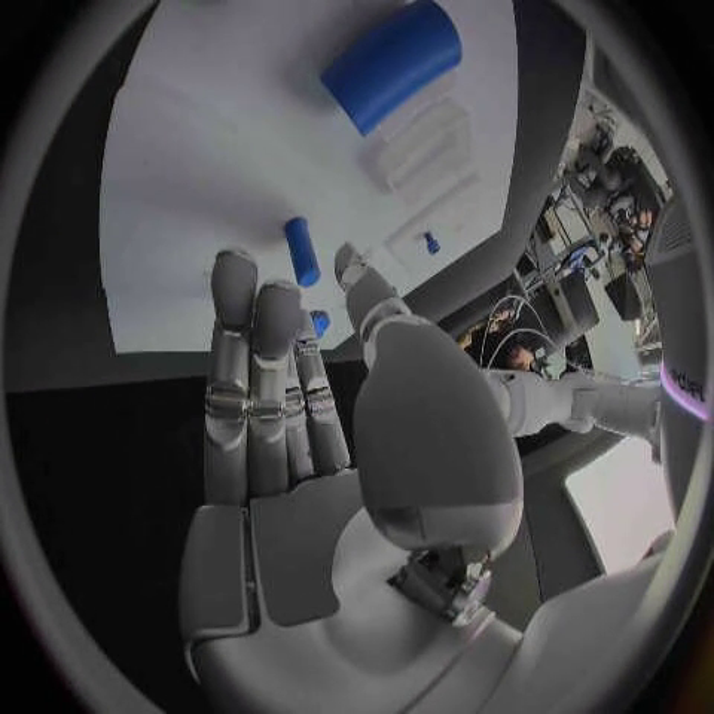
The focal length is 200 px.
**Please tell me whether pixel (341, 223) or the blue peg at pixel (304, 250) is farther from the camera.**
pixel (341, 223)

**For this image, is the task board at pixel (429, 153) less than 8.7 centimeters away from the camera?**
No

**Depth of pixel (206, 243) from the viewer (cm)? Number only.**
10.8

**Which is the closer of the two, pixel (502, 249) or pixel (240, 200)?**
pixel (240, 200)

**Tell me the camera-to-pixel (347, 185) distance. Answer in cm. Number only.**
12.7

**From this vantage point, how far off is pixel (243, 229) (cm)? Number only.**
11.7

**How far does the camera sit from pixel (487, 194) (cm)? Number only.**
17.2

